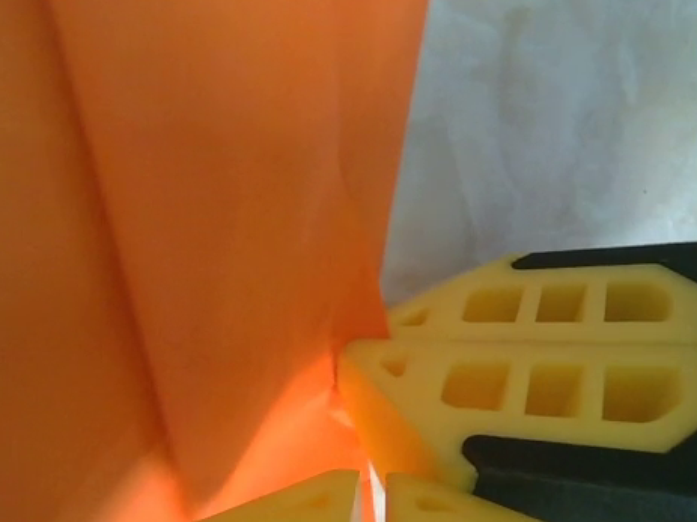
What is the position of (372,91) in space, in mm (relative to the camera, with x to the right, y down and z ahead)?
(4, -29, 101)

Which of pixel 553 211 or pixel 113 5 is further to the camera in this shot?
pixel 553 211

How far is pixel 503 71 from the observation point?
0.393 feet

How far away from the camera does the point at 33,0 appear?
68 millimetres

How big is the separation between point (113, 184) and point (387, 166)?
4.9 centimetres

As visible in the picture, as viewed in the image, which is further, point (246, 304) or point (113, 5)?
point (246, 304)

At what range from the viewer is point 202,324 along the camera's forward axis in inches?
3.62

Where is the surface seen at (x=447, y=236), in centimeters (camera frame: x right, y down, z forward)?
(2.1, -0.5, 12.4)

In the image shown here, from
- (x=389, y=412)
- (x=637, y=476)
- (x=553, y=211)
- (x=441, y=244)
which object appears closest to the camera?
(x=637, y=476)

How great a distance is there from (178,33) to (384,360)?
58 millimetres

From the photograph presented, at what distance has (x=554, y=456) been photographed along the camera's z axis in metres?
0.07

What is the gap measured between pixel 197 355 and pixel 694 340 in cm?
7.5

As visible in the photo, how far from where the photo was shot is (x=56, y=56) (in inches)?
2.80

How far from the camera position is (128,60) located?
0.08 meters

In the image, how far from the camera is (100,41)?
7.3 centimetres

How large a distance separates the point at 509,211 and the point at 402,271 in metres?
0.03

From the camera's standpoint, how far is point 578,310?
0.10 metres

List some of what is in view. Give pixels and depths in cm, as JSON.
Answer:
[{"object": "paper", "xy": [124, 217], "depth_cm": 8.0}]
